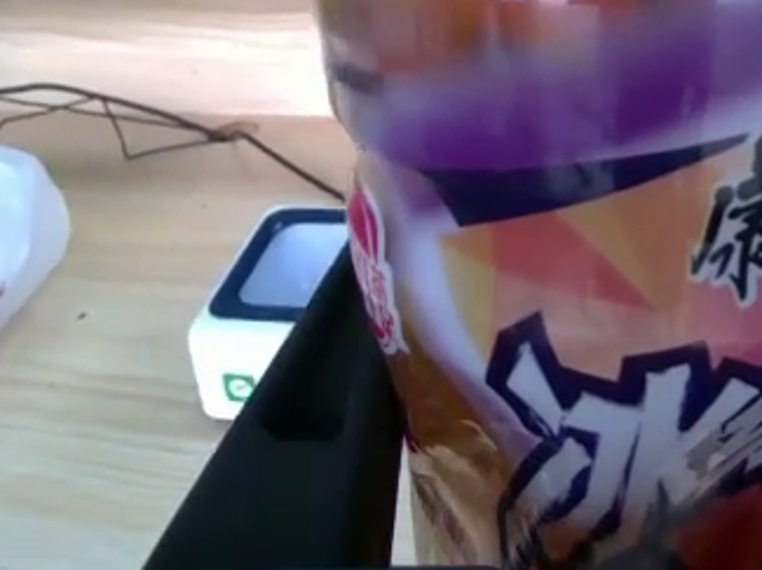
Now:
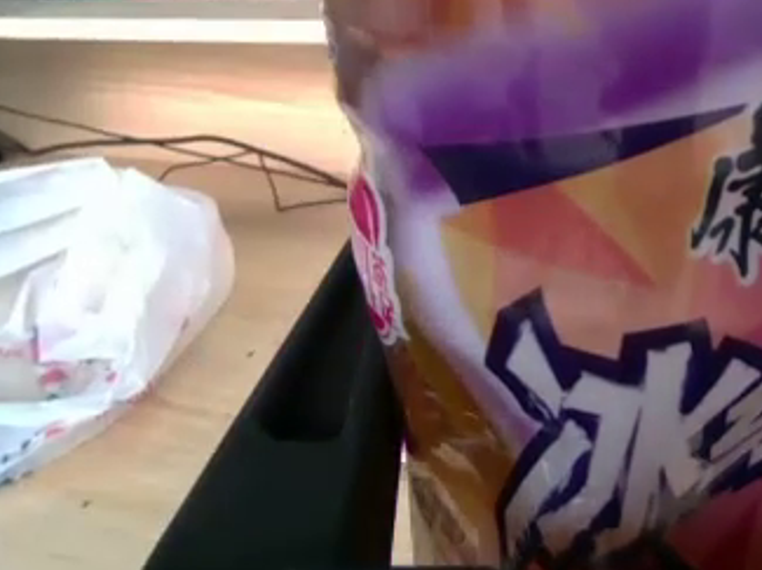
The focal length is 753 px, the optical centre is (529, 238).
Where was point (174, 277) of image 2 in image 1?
out of view
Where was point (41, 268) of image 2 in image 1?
out of view
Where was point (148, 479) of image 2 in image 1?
out of view
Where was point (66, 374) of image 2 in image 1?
out of view
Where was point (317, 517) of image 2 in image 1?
on the gripper
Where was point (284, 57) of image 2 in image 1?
out of view
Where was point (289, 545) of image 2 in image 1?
on the gripper
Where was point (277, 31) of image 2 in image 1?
out of view
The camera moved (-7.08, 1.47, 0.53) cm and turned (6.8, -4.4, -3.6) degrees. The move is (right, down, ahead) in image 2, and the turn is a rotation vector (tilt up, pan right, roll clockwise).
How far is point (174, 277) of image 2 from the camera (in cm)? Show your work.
Same point in image 1: out of view, so can't triangulate
Estimated depth ≈ 41.4 cm
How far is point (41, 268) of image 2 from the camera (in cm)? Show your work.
Same point in image 1: out of view, so can't triangulate
Estimated depth ≈ 49.6 cm
